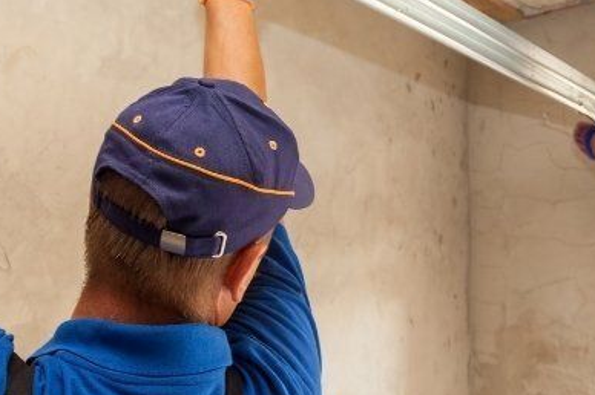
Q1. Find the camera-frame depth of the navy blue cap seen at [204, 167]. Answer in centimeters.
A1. 74.8 centimeters.

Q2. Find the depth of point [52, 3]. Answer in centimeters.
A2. 145.3 centimeters.

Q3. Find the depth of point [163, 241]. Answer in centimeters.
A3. 73.9 centimeters.

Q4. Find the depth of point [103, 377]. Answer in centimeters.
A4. 69.2 centimeters.

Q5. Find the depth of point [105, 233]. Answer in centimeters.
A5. 76.7 centimeters.

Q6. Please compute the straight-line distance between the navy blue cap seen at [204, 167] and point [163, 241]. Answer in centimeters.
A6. 7.5 centimeters.

